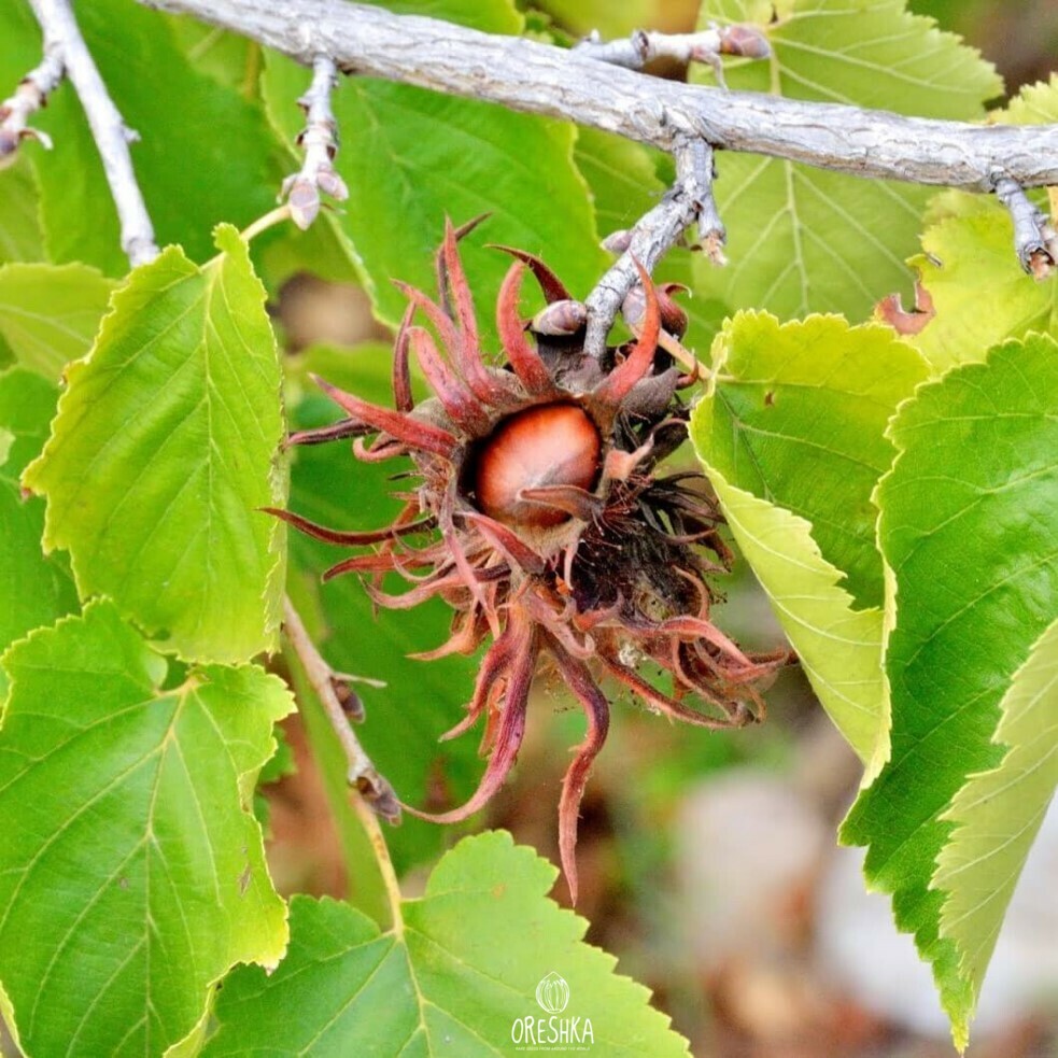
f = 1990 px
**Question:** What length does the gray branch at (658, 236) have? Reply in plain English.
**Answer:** I'd say 0.027 metres.

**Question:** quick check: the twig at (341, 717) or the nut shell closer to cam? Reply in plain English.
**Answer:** The nut shell, it seems.

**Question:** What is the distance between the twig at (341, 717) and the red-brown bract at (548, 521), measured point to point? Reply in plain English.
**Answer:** That's roughly 0.073 metres.

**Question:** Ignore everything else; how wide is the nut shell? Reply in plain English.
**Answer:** 0.015 metres, roughly.

